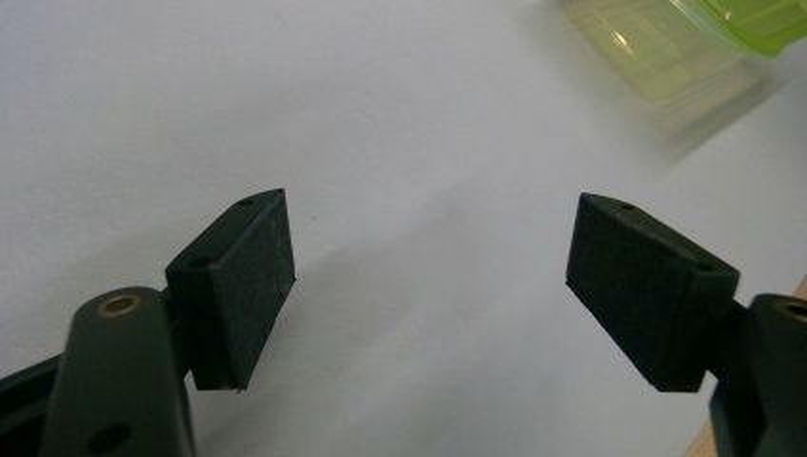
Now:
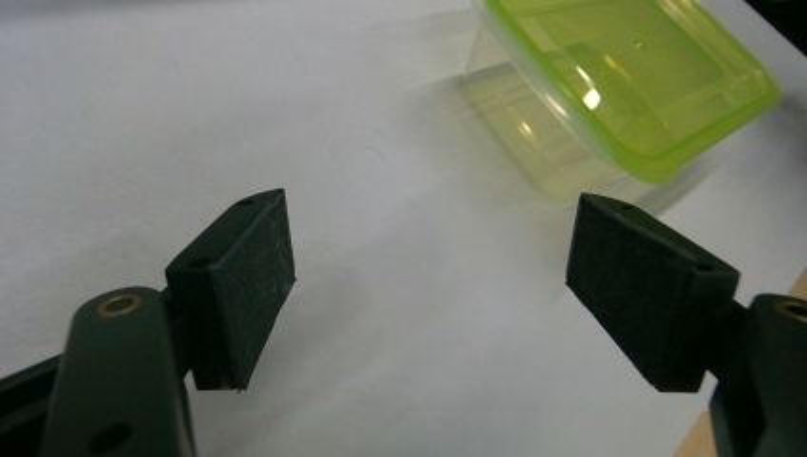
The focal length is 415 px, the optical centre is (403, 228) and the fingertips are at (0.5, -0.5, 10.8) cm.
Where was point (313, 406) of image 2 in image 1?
[317, 397]
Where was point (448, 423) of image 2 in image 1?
[454, 412]
